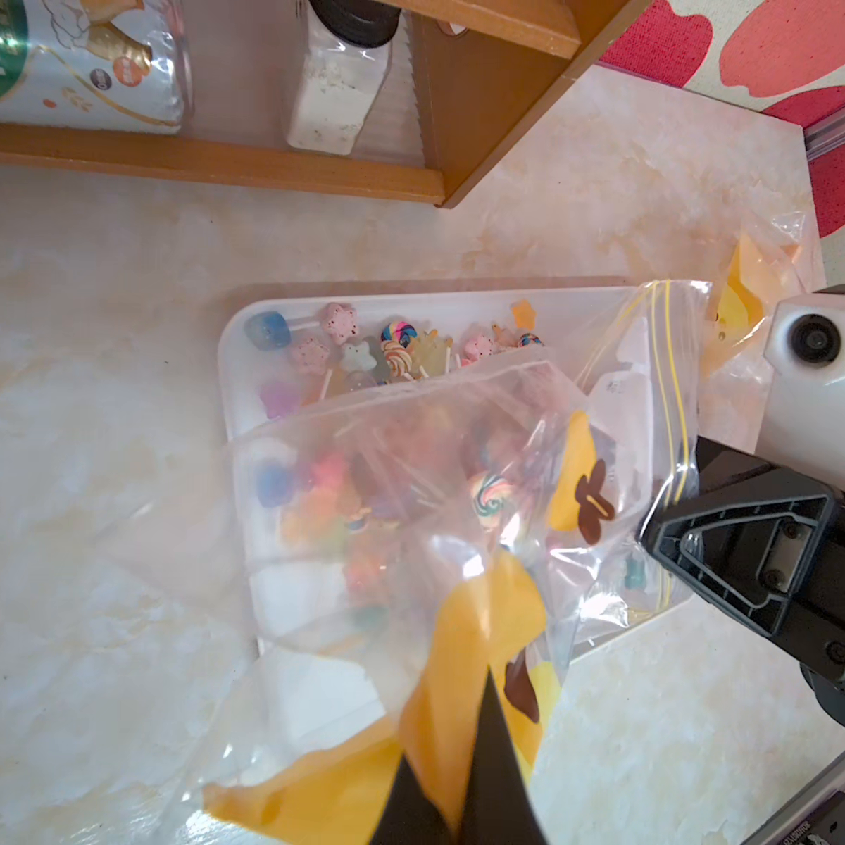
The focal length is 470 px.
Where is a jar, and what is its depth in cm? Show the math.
Pixel: (346, 27)
Endpoints: (301, 72), (383, 80)
Apparent span = sqrt((383 - 301)^2 + (80 - 72)^2) = 82 px
Real span: about 4.0 cm
Depth = focal length * real span / apparent span = 470 * 4.0 / 82 = 22.9 cm
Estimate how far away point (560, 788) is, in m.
0.358
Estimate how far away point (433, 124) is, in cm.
33.6
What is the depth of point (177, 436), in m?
0.266
